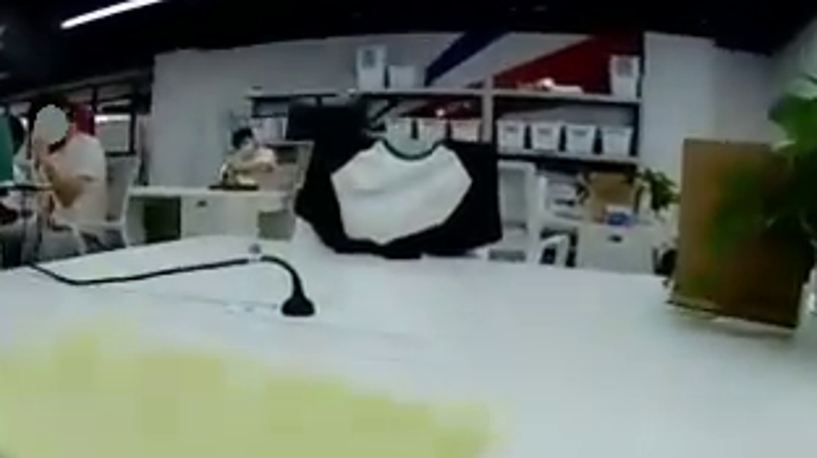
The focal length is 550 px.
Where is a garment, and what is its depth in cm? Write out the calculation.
Position in the image: (370, 197)
Opposite edges: (303, 191), (499, 204)
Size in pixels = √((499 − 303)² + (204 − 191)²) = 196 px
Physical size ≈ 45.1 cm
Distance = focal length × physical size ÷ size in pixels = 550 × 45.1 ÷ 196 = 126.6 cm
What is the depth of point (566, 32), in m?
4.694
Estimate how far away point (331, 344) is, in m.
0.506
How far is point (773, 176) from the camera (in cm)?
53.0
